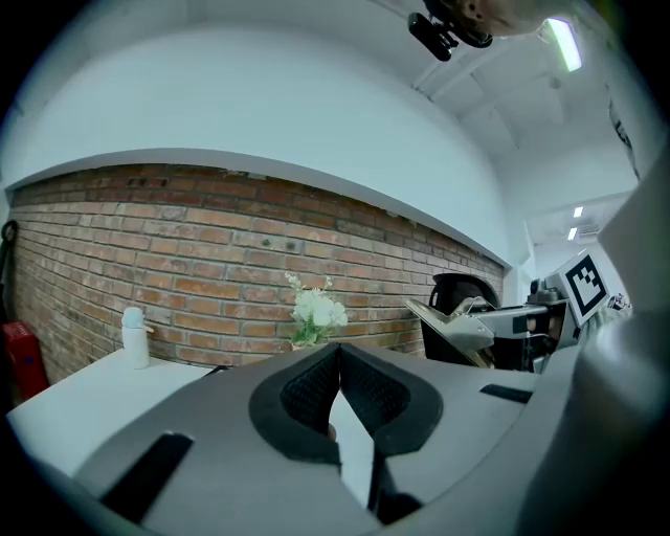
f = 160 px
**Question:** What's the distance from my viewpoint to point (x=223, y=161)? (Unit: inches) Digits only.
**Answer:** 14.9

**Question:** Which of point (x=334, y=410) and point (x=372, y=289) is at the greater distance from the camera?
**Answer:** point (x=372, y=289)

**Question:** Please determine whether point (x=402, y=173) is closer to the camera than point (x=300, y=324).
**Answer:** No

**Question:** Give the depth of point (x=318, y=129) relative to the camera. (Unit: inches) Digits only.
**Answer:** 17.6

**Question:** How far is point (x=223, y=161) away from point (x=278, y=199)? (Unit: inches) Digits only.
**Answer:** 8.9

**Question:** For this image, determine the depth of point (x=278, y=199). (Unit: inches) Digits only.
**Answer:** 20.7

